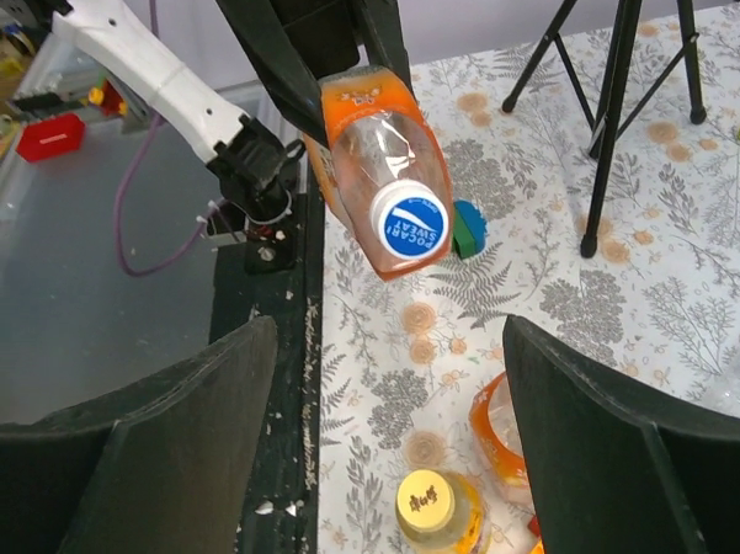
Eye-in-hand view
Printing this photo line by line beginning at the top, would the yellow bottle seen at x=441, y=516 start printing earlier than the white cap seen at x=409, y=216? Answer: no
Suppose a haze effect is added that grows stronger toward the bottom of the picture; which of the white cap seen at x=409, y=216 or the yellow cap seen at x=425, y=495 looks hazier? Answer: the yellow cap
